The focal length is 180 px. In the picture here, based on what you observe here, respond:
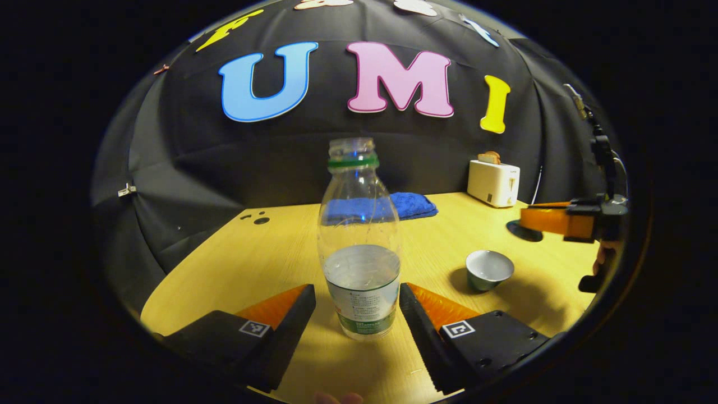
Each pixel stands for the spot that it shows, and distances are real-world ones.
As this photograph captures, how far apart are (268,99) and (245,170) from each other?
0.27 meters

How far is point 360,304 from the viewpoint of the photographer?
116mm

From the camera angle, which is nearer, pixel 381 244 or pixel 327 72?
pixel 381 244

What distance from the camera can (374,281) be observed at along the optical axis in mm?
111

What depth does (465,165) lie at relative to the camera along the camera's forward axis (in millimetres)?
636

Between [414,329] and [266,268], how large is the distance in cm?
30.7

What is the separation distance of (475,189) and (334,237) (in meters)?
0.72

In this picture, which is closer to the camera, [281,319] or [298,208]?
[281,319]

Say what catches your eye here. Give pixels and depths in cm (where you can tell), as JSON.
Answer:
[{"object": "pale wood-grain desk", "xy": [269, 264], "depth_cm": 31.3}, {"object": "teacup", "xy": [489, 269]}, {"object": "lid", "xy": [524, 230]}, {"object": "water bottle", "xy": [359, 241]}]

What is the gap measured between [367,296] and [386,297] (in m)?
0.02

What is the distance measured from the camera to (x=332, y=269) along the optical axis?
0.368ft

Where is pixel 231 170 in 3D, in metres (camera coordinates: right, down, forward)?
(-0.432, -0.133, 0.476)

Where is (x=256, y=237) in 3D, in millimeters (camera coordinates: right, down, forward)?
(-278, 94, 409)

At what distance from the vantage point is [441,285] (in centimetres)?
24.4

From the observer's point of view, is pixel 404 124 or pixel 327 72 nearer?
pixel 327 72

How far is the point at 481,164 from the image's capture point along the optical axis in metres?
0.57

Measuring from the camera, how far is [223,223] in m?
0.55

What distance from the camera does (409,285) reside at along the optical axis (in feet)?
0.45
